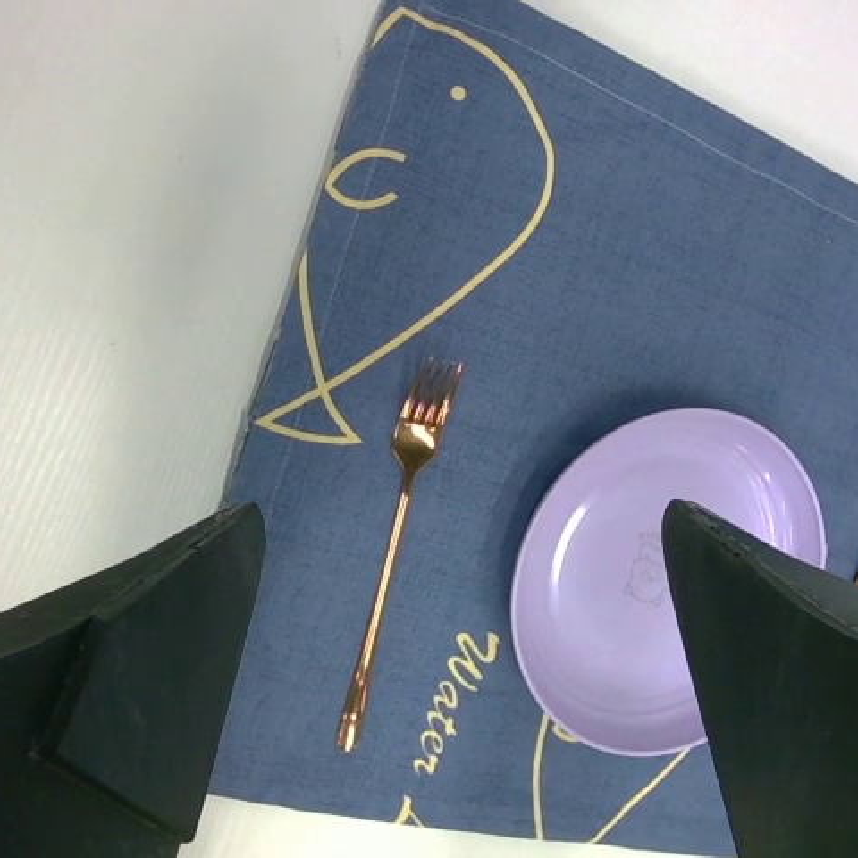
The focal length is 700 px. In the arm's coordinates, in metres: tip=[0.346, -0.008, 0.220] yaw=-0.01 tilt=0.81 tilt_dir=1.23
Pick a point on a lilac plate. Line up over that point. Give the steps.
Lilac plate: at (599, 653)
Spot straight below the gripper: (333, 426)
Error right in the image ≈ 0.149 m
Error up in the image ≈ -0.137 m
Image right, in the arm's axes = (cos(yaw), sin(yaw)) = (cos(-0.01), sin(-0.01)) = (1.000, -0.010)
Image up, in the arm's axes = (-sin(yaw), cos(yaw)) = (0.010, 1.000)
Move = error right × image right + error up × image up = 0.149 × (1.000, -0.010) + (-0.137) × (0.010, 1.000) = (0.148, -0.138) m
New position = tip + move = (0.346, -0.008) + (0.148, -0.138) = (0.494, -0.146) m
Length of the move = √(0.148² + (-0.138)²) = 0.202 m
Lined up before moving (within 0.02 m)? 0.202 ≥ 0.02, so no
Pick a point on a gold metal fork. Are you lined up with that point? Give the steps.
Gold metal fork: at (424, 410)
Spot straight below the gripper: (333, 426)
Error right in the image ≈ 0.046 m
Error up in the image ≈ 0.006 m
Image right, in the arm's axes = (cos(yaw), sin(yaw)) = (cos(-0.01), sin(-0.01)) = (1.000, -0.010)
Image up, in the arm's axes = (-sin(yaw), cos(yaw)) = (0.010, 1.000)
Move = error right × image right + error up × image up = 0.046 × (1.000, -0.010) + 0.006 × (0.010, 1.000) = (0.046, 0.006) m
New position = tip + move = (0.346, -0.008) + (0.046, 0.006) = (0.392, -0.002) m
Length of the move = √(0.046² + 0.006²) = 0.046 m
Lined up (within 0.02 m)? 0.046 ≥ 0.02, so no
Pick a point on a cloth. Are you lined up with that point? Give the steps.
Cloth: at (544, 218)
Spot straight below the gripper: (333, 426)
Error right in the image ≈ 0.108 m
Error up in the image ≈ 0.103 m
Image right, in the arm's axes = (cos(yaw), sin(yaw)) = (cos(-0.01), sin(-0.01)) = (1.000, -0.010)
Image up, in the arm's axes = (-sin(yaw), cos(yaw)) = (0.010, 1.000)
Move = error right × image right + error up × image up = 0.108 × (1.000, -0.010) + 0.103 × (0.010, 1.000) = (0.109, 0.102) m
New position = tip + move = (0.346, -0.008) + (0.109, 0.102) = (0.455, 0.094) m
Length of the move = √(0.109² + 0.102²) = 0.149 m
Lined up (within 0.02 m)? 0.149 ≥ 0.02, so no
